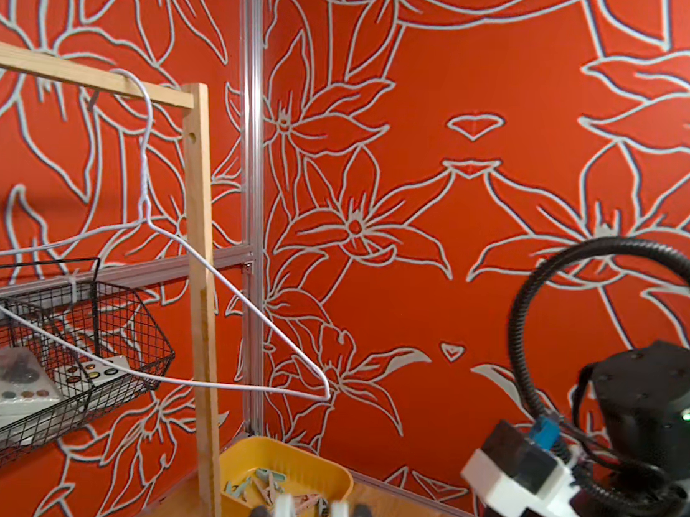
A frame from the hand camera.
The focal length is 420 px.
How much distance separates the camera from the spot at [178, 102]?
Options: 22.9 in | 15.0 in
15.0 in
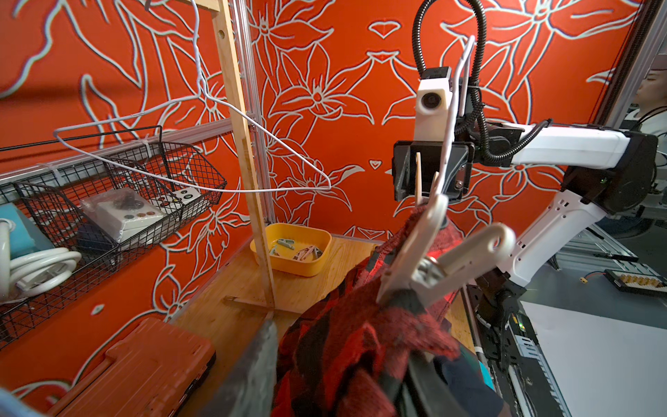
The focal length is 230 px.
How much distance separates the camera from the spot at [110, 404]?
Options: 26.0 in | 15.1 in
15.1 in
